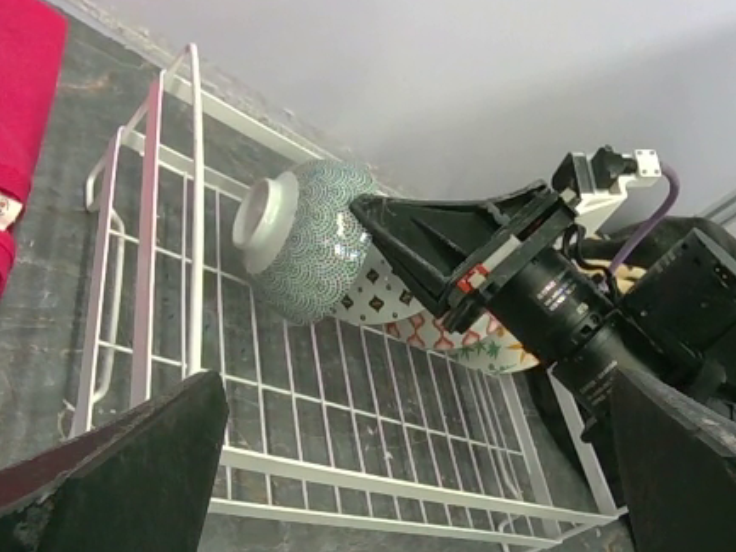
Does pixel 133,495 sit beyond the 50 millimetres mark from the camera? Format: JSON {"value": true}
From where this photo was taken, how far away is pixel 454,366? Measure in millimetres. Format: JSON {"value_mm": 690}
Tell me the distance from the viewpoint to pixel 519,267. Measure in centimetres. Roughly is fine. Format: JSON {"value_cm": 37}
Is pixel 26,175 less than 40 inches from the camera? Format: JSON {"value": true}
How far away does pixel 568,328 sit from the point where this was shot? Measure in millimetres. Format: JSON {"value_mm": 372}
